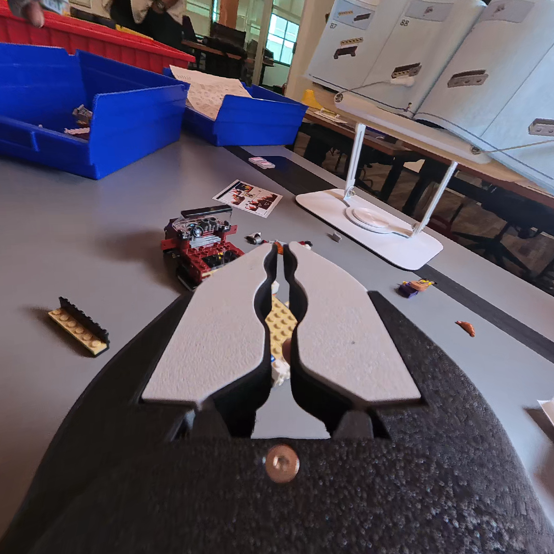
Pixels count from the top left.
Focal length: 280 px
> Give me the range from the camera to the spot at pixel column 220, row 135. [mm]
It's roughly 580 mm from the lens.
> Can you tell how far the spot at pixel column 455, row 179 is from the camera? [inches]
Its depth is about 57.2 in.
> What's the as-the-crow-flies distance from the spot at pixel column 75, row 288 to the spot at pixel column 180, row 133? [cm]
44.4 cm or so.
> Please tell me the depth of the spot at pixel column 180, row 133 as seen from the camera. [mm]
Somewhere near 556 mm.
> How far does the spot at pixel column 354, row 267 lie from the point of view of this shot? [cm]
The depth is 35.4 cm.
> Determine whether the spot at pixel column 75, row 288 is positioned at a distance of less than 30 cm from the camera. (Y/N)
Y
